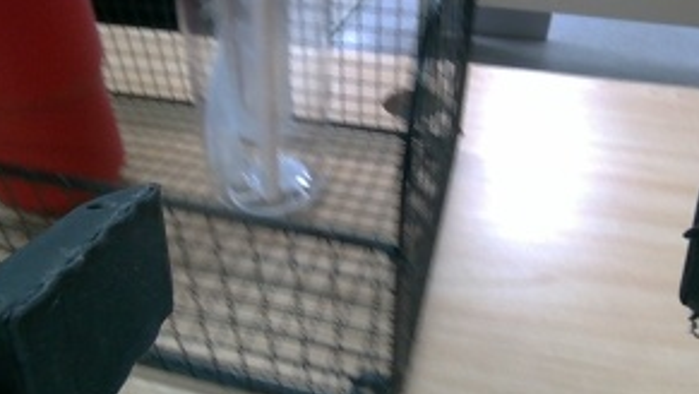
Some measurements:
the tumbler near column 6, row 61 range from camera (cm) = 23.5
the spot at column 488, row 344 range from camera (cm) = 23.9
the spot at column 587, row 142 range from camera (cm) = 36.4
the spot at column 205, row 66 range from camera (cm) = 23.8
